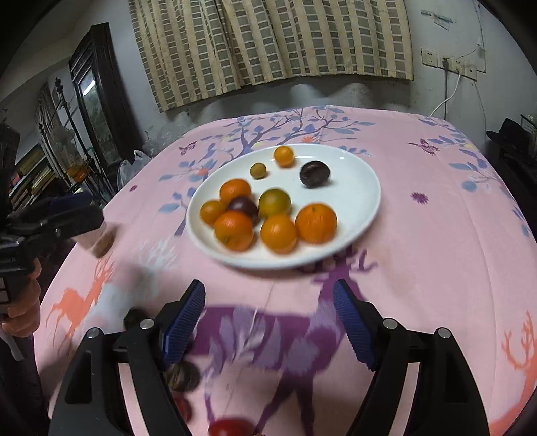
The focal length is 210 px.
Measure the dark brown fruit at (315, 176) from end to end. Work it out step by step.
Physical span ≈ 3.8 cm
Edges: (311, 161), (318, 187)
Apparent span = √((318 - 311)² + (187 - 161)²) = 27 px
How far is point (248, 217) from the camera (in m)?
0.233
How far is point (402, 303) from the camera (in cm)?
14.9
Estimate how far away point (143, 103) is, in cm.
109.8
